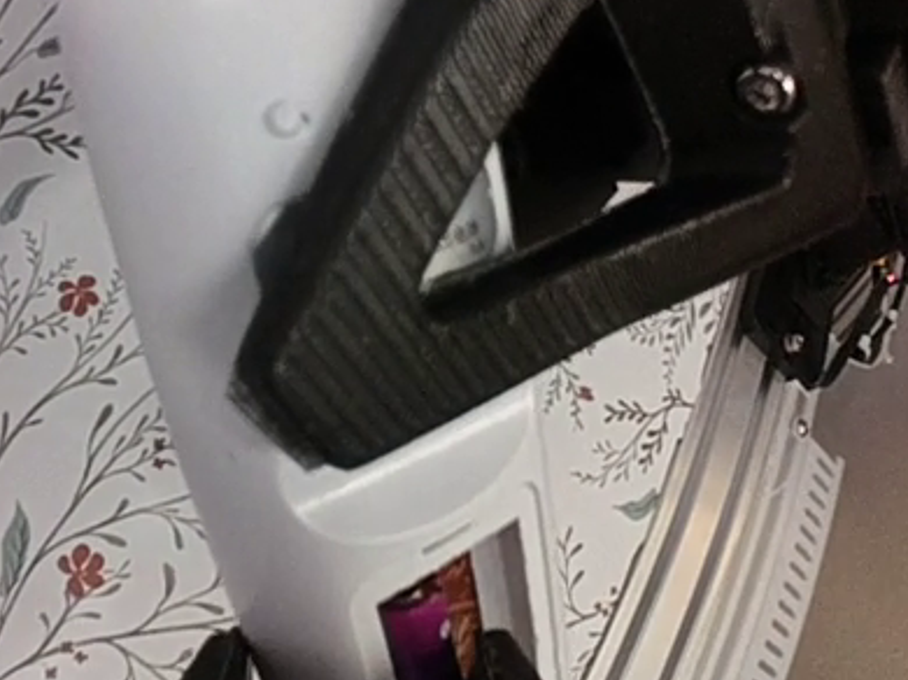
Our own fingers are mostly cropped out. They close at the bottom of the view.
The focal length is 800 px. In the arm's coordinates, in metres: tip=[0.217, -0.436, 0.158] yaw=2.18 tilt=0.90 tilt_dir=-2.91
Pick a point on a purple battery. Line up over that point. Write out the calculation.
Purple battery: at (424, 674)
Spot straight below the gripper: (359, 672)
Gap right in the picture ≈ 0.005 m
Gap up in the picture ≈ 0.000 m
Picture right, in the arm's axes = (cos(yaw), sin(yaw)) = (cos(2.18), sin(2.18)) = (-0.572, 0.820)
Picture up, in the arm's axes = (-sin(yaw), cos(yaw)) = (-0.820, -0.572)
Move = gap right × picture right + gap up × picture up = 0.005 × (-0.572, 0.820) + 0.000 × (-0.820, -0.572) = (-0.003, 0.004) m
New position = tip + move = (0.217, -0.436) + (-0.003, 0.004) = (0.214, -0.432) m
Length of the move = √((-0.003)² + 0.004²) = 0.005 m
Lined up before moving (within 0.02 m)? 0.005 < 0.02, so yes
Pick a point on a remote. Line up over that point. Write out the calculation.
Remote: at (201, 133)
Spot straight below the gripper: (359, 672)
Gap right in the picture ≈ -0.033 m
Gap up in the picture ≈ 0.050 m
Picture right, in the arm's axes = (cos(yaw), sin(yaw)) = (cos(2.18), sin(2.18)) = (-0.572, 0.820)
Picture up, in the arm's axes = (-sin(yaw), cos(yaw)) = (-0.820, -0.572)
Move = gap right × picture right + gap up × picture up = -0.033 × (-0.572, 0.820) + 0.050 × (-0.820, -0.572) = (-0.022, -0.056) m
New position = tip + move = (0.217, -0.436) + (-0.022, -0.056) = (0.195, -0.492) m
Length of the move = √((-0.022)² + (-0.056)²) = 0.060 m
Lined up before moving (within 0.02 m)? 0.060 ≥ 0.02, so no
